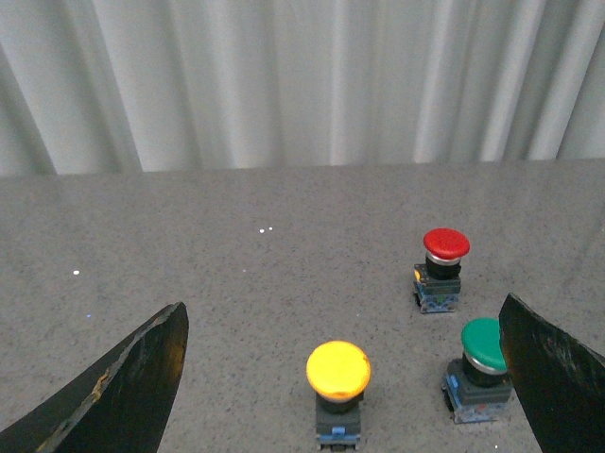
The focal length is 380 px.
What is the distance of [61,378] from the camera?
12.31 inches

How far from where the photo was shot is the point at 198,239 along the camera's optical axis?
473 mm

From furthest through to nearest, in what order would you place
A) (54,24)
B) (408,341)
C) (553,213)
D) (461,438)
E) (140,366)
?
(54,24) > (553,213) > (408,341) > (461,438) > (140,366)

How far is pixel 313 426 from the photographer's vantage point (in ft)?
0.890

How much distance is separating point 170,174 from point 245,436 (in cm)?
48.3

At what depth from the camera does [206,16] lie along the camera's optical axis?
1.701 feet

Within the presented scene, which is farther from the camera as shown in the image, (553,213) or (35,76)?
(35,76)

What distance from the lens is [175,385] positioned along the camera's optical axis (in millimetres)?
92

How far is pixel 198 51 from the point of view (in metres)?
0.555

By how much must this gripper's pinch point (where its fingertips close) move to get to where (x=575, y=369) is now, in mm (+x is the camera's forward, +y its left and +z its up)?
(-28, -45, -6)

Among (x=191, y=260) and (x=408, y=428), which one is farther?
(x=191, y=260)

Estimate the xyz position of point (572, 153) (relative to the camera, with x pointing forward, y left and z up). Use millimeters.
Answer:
(631, -457, 134)

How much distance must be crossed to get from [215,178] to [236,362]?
1.221 ft

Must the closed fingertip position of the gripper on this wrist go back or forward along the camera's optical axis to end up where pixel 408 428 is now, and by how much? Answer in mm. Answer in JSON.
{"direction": "forward", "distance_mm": 165}

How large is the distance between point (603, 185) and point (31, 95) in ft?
2.824

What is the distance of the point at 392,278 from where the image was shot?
0.397 meters

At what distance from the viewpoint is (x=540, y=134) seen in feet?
2.025

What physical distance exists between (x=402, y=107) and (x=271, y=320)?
0.416m

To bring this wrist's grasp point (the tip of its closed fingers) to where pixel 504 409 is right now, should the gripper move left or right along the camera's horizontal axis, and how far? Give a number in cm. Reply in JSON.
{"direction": "right", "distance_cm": 13.1}

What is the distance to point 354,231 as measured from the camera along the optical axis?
0.472 m

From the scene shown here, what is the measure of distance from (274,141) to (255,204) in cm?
14.5

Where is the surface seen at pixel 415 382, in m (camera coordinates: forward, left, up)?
(0.296, -0.089, -0.119)

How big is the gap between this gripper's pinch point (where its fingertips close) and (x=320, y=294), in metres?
0.283

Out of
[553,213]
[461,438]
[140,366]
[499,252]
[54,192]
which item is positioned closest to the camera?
[140,366]

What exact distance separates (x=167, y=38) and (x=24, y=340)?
1.443ft

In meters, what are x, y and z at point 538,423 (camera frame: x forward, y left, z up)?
(0.085, -0.054, -0.044)

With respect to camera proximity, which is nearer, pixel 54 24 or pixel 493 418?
pixel 493 418
